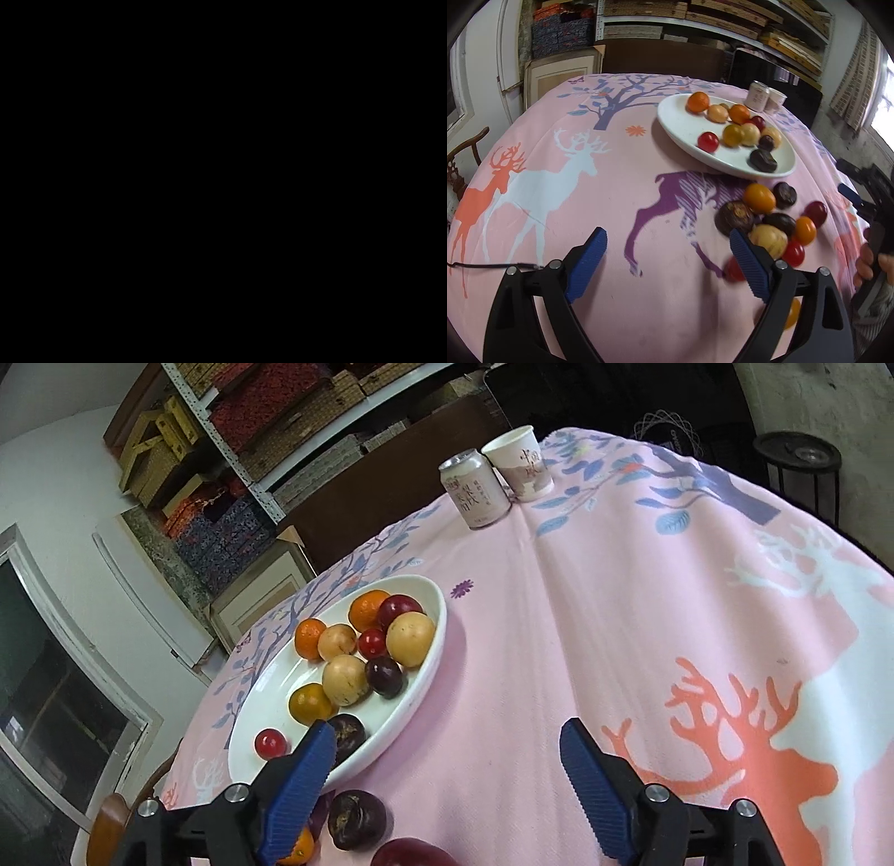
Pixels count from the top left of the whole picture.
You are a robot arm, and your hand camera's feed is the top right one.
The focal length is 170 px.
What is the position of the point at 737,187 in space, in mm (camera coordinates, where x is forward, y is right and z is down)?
(213, 91, 4)

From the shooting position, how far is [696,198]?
19.2cm

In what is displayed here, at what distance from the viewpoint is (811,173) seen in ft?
0.879

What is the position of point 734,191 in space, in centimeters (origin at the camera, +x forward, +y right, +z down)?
(20.8, 8.5, 0.9)

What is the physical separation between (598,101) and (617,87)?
0.101 meters

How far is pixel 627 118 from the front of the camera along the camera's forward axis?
0.288 m

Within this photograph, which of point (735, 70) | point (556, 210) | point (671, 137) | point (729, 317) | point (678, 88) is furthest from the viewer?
point (735, 70)

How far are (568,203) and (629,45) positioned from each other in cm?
115.0

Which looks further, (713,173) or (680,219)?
(713,173)

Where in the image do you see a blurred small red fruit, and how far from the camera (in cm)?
(732,269), 12.5 cm

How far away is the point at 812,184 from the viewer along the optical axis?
0.804 feet

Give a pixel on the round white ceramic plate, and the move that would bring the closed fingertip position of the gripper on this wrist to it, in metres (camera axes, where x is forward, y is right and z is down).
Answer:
(679, 123), offset (0.151, 0.020, -0.139)

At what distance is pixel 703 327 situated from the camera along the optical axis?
0.334ft

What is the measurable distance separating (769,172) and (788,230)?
0.359ft

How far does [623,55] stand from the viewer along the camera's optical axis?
87.0 cm

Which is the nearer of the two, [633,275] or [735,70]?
[633,275]

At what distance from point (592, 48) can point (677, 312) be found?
129.3 cm

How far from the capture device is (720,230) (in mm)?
168

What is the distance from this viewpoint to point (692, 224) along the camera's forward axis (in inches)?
6.66
